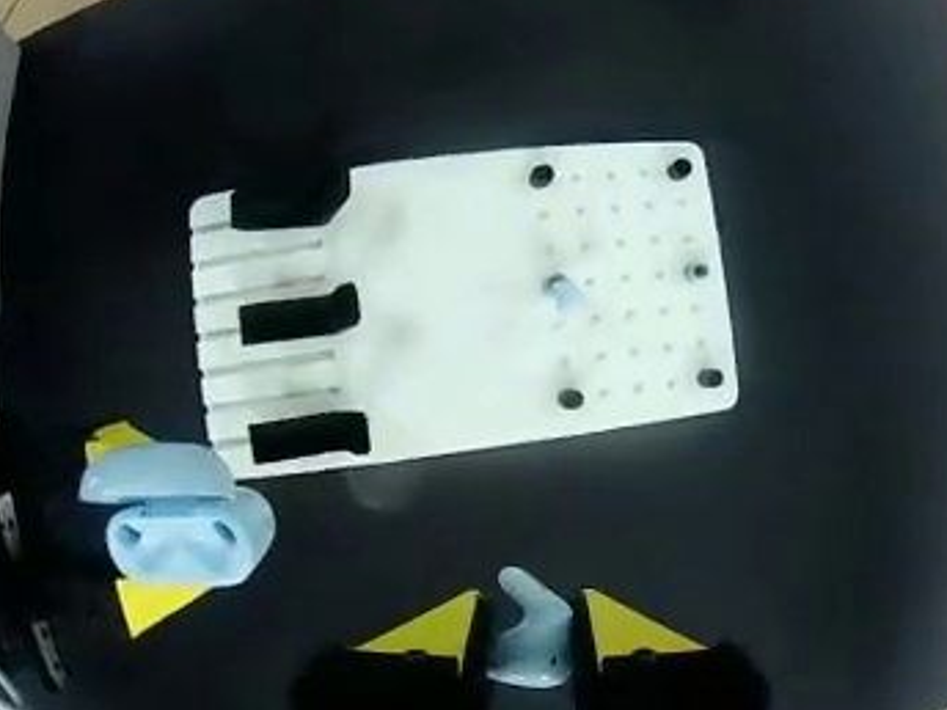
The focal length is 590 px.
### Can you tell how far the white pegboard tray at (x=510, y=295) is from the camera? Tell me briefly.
Roughly 30.2 cm.

